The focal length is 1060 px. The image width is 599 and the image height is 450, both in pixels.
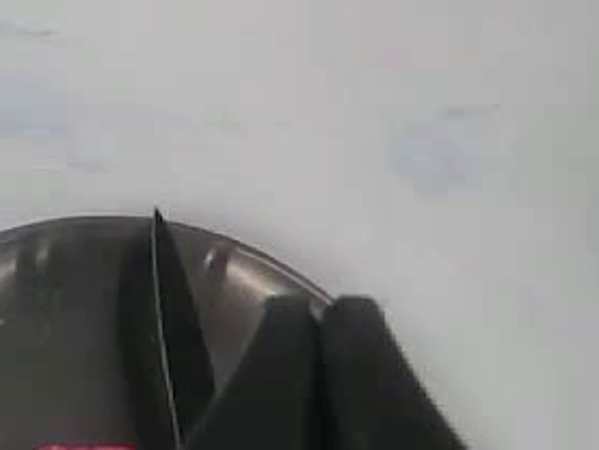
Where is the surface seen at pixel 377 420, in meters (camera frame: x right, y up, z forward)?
(0.006, -0.016, 0.091)

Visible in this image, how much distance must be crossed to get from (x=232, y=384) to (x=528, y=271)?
0.45 meters

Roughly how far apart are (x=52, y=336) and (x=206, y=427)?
0.960 feet

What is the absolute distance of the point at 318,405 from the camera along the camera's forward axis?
9.4cm

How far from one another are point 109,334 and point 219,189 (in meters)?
0.09

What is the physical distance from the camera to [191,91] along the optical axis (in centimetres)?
46.8

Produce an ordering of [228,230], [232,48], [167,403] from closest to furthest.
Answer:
[167,403], [228,230], [232,48]

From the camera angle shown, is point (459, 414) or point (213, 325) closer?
point (213, 325)

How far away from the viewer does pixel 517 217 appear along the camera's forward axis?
1.788 ft

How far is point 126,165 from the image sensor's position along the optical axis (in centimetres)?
42.7

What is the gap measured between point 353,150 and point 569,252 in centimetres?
13.3

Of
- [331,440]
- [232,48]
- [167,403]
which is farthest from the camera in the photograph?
[232,48]

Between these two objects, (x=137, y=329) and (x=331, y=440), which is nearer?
(x=331, y=440)

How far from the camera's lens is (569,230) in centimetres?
56.3

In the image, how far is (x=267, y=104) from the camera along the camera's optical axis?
0.49m

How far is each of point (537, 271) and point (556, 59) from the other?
174mm

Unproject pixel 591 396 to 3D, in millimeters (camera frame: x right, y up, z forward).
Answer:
(134, -78, 504)

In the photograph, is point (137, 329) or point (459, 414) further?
point (459, 414)

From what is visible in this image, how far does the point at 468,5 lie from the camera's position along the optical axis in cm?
62.5

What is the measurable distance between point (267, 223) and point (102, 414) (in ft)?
0.38

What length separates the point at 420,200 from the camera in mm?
511

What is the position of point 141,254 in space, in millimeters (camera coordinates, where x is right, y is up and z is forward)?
(-58, -10, 397)

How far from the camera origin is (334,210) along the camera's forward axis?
47.5 cm
